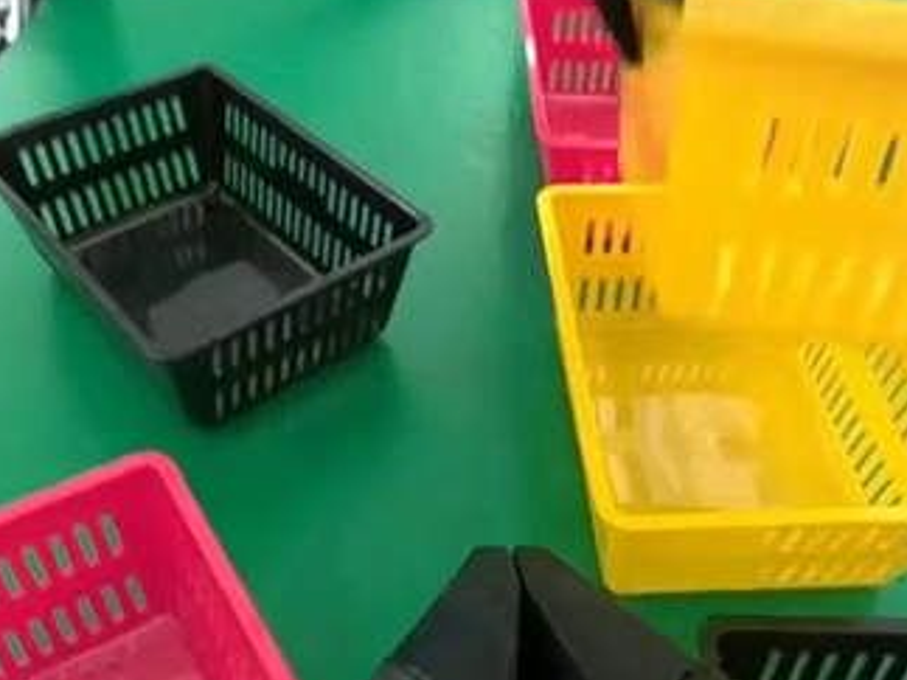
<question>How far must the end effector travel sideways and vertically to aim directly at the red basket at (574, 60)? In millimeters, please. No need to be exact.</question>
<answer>Right 64 millimeters; up 67 millimeters.</answer>
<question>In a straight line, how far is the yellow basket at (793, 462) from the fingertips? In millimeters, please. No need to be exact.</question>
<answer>225 millimeters.</answer>
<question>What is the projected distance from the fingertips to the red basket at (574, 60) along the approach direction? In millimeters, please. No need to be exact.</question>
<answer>394 millimeters.</answer>
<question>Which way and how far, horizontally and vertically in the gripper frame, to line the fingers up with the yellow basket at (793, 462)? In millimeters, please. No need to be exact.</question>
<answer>Right 113 millimeters; down 62 millimeters.</answer>
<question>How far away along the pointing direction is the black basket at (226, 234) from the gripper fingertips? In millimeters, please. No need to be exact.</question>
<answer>299 millimeters.</answer>
